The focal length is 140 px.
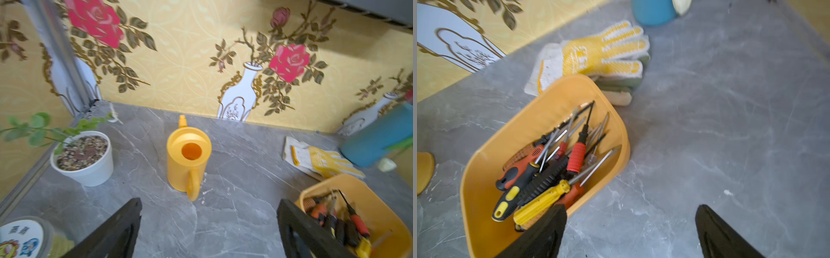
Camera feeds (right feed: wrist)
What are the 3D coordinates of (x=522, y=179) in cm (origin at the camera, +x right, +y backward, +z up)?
(-16.0, -22.4, -7.2)

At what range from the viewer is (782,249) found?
0.162 metres

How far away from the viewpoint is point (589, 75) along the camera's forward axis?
0.908ft

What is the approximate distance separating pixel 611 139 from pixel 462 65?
48.3 centimetres

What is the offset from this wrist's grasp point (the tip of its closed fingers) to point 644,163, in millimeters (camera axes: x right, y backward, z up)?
(29, -130, 1)

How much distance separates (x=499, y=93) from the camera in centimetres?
36.8

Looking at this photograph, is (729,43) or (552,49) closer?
(729,43)

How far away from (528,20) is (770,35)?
0.501 m

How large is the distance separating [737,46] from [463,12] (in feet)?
1.804

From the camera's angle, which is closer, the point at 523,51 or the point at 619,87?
the point at 619,87

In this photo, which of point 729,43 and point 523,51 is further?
point 523,51

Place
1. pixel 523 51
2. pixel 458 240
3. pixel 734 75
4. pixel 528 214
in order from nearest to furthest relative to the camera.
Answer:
1. pixel 528 214
2. pixel 734 75
3. pixel 458 240
4. pixel 523 51

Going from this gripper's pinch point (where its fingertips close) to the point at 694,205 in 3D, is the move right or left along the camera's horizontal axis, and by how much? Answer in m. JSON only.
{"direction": "right", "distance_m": 0.092}

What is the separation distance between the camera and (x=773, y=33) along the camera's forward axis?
0.230 m

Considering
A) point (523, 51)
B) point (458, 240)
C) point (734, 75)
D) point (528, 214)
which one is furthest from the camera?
point (523, 51)

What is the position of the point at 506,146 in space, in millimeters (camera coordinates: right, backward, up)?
(-203, -247, -27)

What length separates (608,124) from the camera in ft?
0.837

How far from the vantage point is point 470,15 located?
1.051 ft

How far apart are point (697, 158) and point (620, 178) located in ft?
0.386

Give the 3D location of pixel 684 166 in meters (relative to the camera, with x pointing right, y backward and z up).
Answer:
(0.085, -0.210, -0.050)

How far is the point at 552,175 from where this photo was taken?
0.212 metres

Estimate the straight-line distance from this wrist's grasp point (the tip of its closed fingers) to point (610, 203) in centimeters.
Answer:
14.0

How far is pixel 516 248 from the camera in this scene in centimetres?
6.4

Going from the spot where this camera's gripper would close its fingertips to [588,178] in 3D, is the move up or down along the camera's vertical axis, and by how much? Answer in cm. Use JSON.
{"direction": "down", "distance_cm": 2.3}

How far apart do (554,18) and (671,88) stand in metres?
0.349

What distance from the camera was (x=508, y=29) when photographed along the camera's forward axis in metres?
0.361

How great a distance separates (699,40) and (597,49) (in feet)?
0.620
